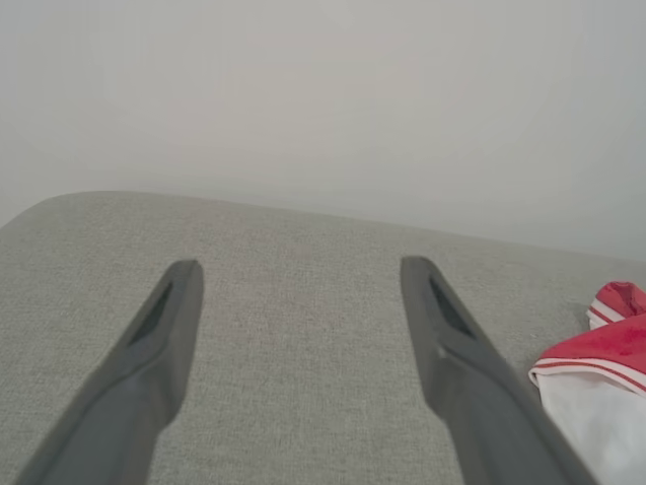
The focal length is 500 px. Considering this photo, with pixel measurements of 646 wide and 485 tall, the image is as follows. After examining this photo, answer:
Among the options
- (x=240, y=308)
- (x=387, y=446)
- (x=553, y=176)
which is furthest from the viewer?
(x=553, y=176)

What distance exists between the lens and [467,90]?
0.59 metres

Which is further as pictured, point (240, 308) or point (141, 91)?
point (141, 91)

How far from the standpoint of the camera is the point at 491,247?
493mm

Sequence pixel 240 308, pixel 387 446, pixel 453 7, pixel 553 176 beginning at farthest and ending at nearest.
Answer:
pixel 553 176 → pixel 453 7 → pixel 240 308 → pixel 387 446

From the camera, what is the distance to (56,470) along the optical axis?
6.3cm

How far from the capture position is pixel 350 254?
447 mm

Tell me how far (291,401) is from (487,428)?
0.823 ft

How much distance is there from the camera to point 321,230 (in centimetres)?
47.8

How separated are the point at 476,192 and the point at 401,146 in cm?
12.5

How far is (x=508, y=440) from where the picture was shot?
69 mm

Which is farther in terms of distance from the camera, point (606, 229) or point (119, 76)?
point (606, 229)

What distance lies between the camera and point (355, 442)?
0.29 m

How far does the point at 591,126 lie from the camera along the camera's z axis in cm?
62.8

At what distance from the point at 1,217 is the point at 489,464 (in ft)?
2.51

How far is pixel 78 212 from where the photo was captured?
1.556 feet

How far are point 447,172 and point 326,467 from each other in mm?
451

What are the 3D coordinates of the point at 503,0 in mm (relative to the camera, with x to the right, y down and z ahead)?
(202, -270, 537)

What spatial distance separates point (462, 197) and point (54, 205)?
48.8 cm

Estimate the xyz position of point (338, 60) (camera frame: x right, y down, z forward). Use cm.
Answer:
(1.8, -21.0, 55.9)

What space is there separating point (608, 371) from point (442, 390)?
0.28 meters

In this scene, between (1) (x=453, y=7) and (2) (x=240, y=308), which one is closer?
(2) (x=240, y=308)

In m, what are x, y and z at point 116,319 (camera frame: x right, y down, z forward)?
(-0.144, 0.053, 0.351)
